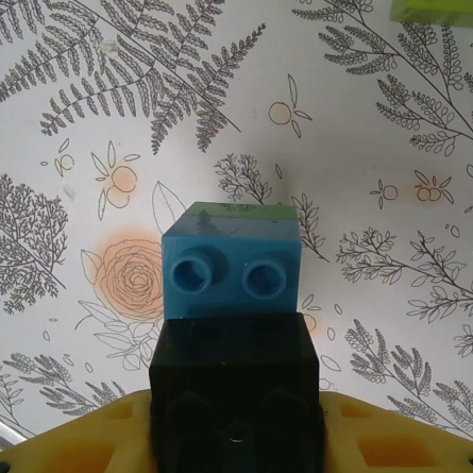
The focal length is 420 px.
Which is the closer of the two, the lime-green lego brick at (216,209) or the small blue brick at (231,254)?
=> small blue brick
Hey, how wide's the small blue brick at (231,254) (cm)?
=> 3.0
